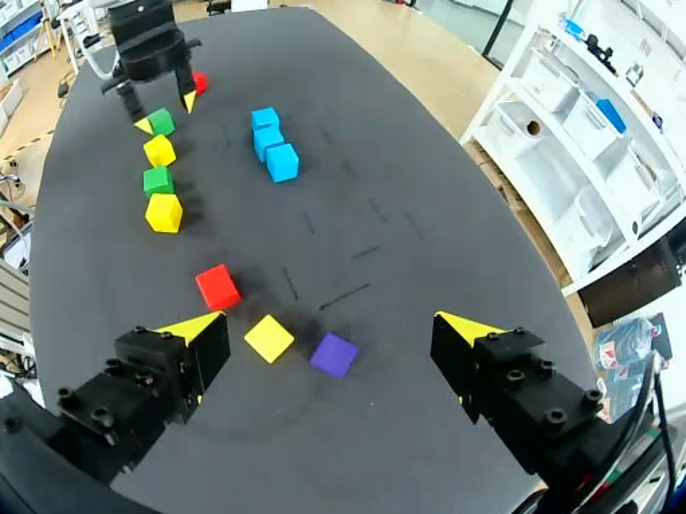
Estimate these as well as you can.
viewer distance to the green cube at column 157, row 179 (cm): 27
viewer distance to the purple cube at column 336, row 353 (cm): 21
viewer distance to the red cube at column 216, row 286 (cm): 23
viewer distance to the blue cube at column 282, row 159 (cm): 31
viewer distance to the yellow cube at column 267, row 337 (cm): 21
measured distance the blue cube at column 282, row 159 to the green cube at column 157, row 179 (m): 0.15
